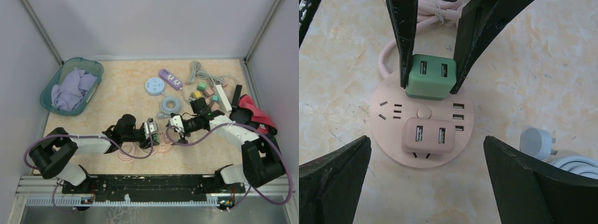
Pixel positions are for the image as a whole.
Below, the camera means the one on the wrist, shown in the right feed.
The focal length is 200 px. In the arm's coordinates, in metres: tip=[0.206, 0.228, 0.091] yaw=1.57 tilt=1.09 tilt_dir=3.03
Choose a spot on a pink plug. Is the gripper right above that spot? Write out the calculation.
Pink plug: at (428, 135)
Where the gripper would land: (424, 142)
Offset right in the picture ≈ 0.003 m
Offset up in the picture ≈ 0.006 m
Picture right, in the arm's axes = (cos(yaw), sin(yaw)) = (cos(1.57), sin(1.57)) = (0.001, 1.000)
Picture up, in the arm's axes = (-sin(yaw), cos(yaw)) = (-1.000, 0.001)
Move = offset right × picture right + offset up × picture up = 0.003 × (0.001, 1.000) + 0.006 × (-1.000, 0.001) = (-0.006, 0.003) m
Goal = tip + move = (0.206, 0.228) + (-0.006, 0.003) = (0.200, 0.231) m
Distance to move = √((-0.006)² + 0.003²) = 0.007 m
Lined up (within 0.02 m)? 0.007 < 0.02, so yes
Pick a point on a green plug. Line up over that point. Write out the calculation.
Green plug: at (429, 77)
Where the gripper would land: (424, 142)
Offset right in the picture ≈ 0.002 m
Offset up in the picture ≈ 0.053 m
Picture right, in the arm's axes = (cos(yaw), sin(yaw)) = (cos(1.57), sin(1.57)) = (0.001, 1.000)
Picture up, in the arm's axes = (-sin(yaw), cos(yaw)) = (-1.000, 0.001)
Move = offset right × picture right + offset up × picture up = 0.002 × (0.001, 1.000) + 0.053 × (-1.000, 0.001) = (-0.053, 0.002) m
Goal = tip + move = (0.206, 0.228) + (-0.053, 0.002) = (0.153, 0.230) m
Distance to move = √((-0.053)² + 0.002²) = 0.053 m
Lined up before the move (within 0.02 m)? 0.053 ≥ 0.02, so no
